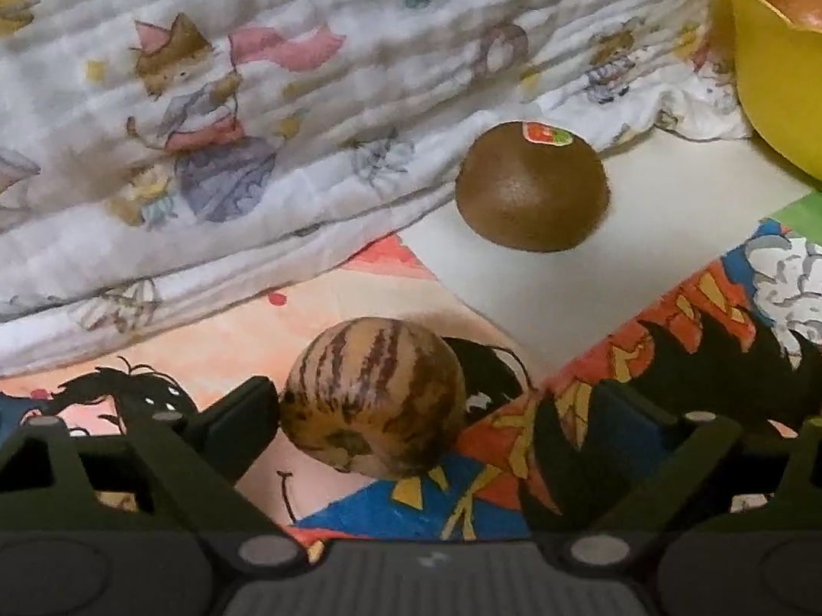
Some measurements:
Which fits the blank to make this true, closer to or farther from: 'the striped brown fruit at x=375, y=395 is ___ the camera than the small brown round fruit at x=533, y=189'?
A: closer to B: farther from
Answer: A: closer to
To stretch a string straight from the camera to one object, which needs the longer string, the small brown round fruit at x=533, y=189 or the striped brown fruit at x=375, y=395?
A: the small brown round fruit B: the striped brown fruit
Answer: A: the small brown round fruit
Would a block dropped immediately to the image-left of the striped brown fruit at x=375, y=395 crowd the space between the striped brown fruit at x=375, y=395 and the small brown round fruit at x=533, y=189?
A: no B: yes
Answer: A: no
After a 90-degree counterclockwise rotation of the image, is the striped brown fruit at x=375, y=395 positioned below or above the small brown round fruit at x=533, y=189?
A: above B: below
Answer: B: below
